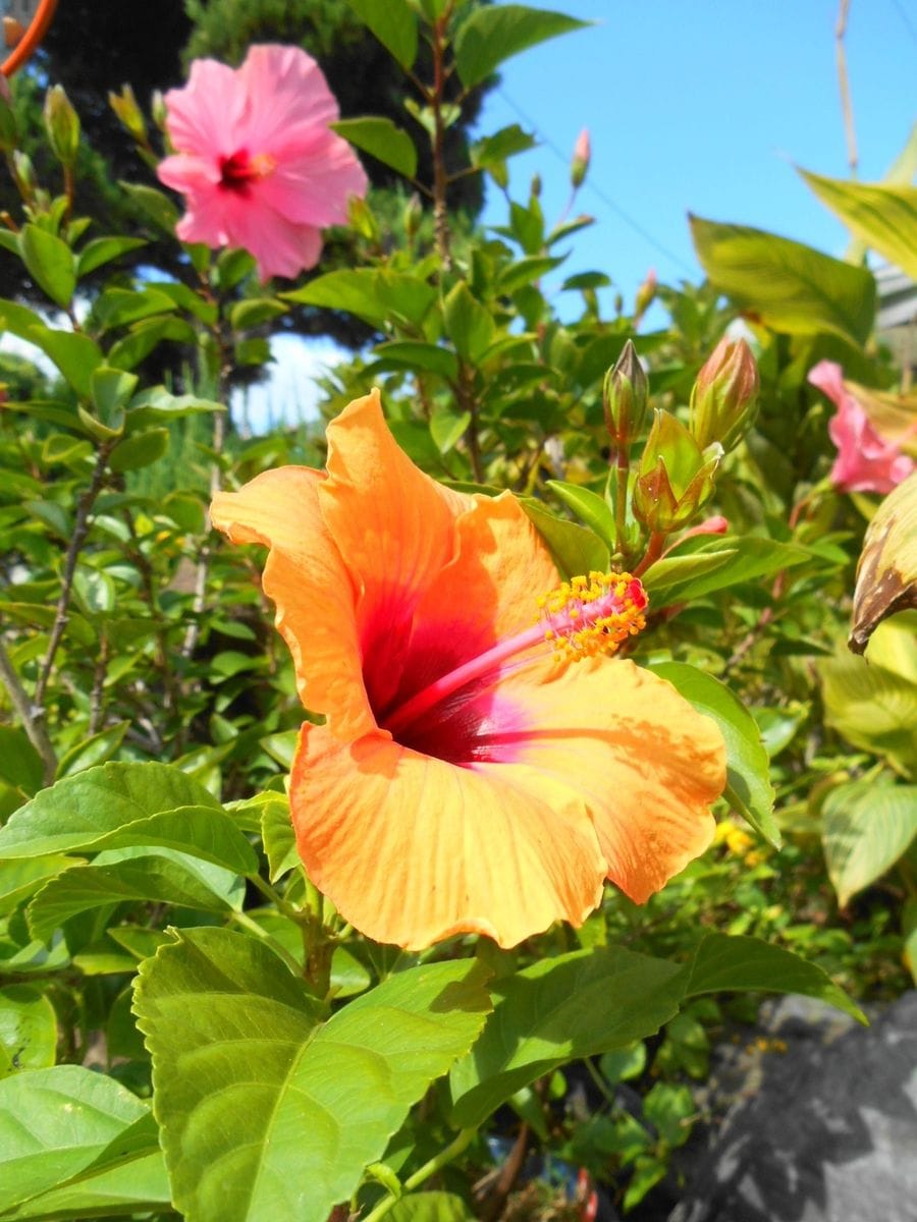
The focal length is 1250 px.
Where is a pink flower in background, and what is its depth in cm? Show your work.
Location: (261, 157)
Opposite edges: (249, 51), (289, 274)
Size in pixels = √((289 - 249)² + (274 - 51)²) = 227 px
Real size ≈ 10.1 cm
Distance from the camera = focal length · real size / size in pixels = 1250 · 10.1 / 227 = 55.6 cm
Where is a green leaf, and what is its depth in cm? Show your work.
Location: (561, 1020)
Opposite edges: (451, 1084), (677, 964)
Size in pixels = √((677 - 451)² + (1084 - 964)²) = 256 px
Real size ≈ 6.5 cm
Distance from the camera = focal length · real size / size in pixels = 1250 · 6.5 / 256 = 31.7 cm
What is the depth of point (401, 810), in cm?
27.1
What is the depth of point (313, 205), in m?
0.572
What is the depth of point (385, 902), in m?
0.261
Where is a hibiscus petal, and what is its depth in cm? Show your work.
Location: (384, 536)
Opposite edges: (372, 393), (389, 702)
Size in pixels = √((389 - 372)² + (702 - 393)²) = 309 px
Real size ≈ 7.7 cm
Distance from the camera = focal length · real size / size in pixels = 1250 · 7.7 / 309 = 31.1 cm
